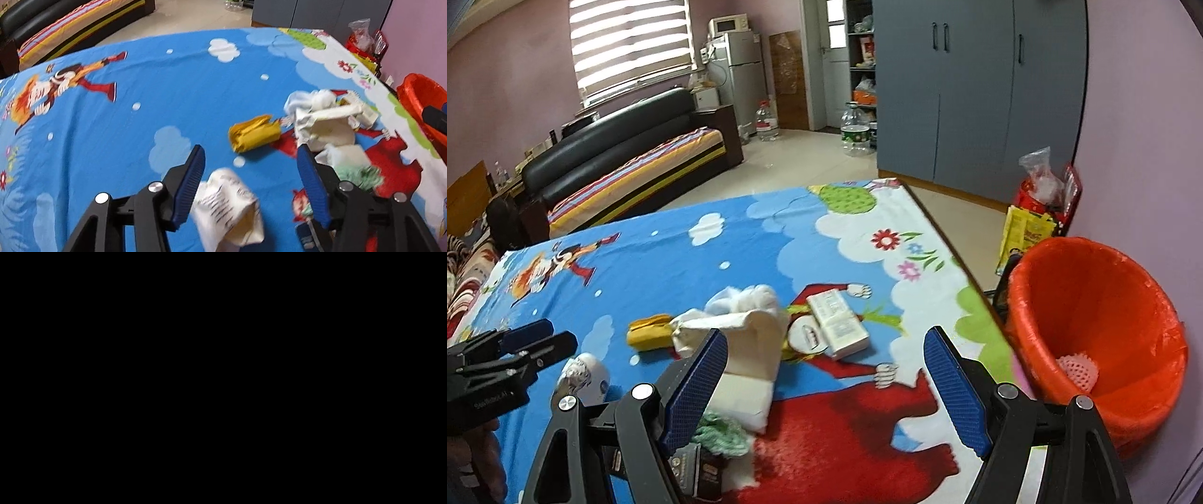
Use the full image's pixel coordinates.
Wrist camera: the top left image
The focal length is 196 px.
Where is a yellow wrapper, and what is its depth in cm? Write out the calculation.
Pixel: (254, 133)
Endpoints: (229, 142), (280, 124)
Span in the image = √((280 − 229)² + (142 − 124)²) = 54 px
Real span ≈ 6.2 cm
Distance = focal length × real span ÷ span in the image = 196 × 6.2 ÷ 54 = 22.5 cm
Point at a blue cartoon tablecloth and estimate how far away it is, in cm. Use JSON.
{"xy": [157, 95], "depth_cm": 26.5}
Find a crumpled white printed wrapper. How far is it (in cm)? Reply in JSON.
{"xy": [228, 209], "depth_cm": 12.0}
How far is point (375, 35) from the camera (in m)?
1.41
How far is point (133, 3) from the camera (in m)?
1.60
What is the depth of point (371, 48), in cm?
141.9
